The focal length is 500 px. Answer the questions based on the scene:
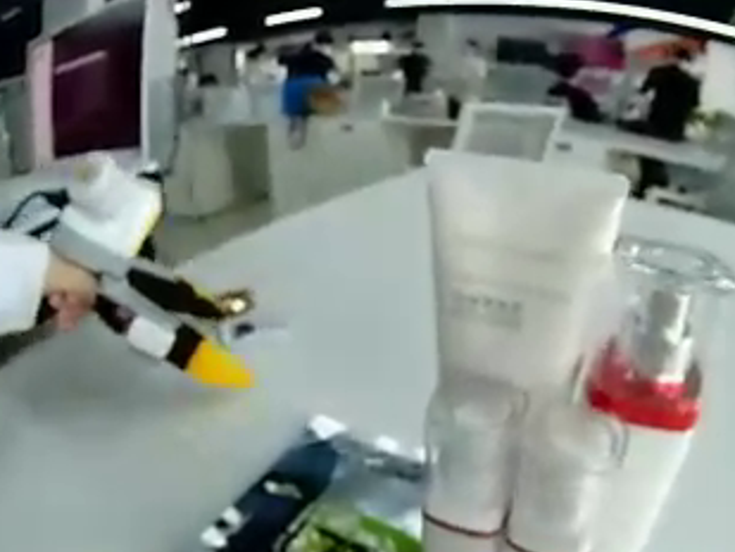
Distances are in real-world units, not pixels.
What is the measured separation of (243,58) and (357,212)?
12.833ft

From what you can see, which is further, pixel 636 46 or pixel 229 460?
pixel 636 46

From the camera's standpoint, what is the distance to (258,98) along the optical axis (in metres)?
3.03

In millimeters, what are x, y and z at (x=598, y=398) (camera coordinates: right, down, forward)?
(69, 35, 136)

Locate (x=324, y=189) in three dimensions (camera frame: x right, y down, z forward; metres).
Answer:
(-0.238, -0.485, 2.773)

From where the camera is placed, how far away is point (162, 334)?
32.3cm

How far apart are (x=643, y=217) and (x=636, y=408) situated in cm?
81.7

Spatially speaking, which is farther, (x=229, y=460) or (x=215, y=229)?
(x=215, y=229)

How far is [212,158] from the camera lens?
3.44 m

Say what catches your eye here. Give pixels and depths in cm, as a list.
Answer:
- red-collared pump bottle (645, 422): 12.7 cm
- tall white tube (519, 312): 14.6 cm

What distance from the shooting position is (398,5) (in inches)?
147.24

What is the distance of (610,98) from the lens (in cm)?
337.9

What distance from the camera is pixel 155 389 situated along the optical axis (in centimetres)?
36.9

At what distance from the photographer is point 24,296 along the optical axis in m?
0.30

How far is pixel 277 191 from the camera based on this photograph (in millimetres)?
2931

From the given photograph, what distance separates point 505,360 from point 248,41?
4602 mm

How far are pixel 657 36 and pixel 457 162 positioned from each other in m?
4.20

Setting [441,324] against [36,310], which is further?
[36,310]
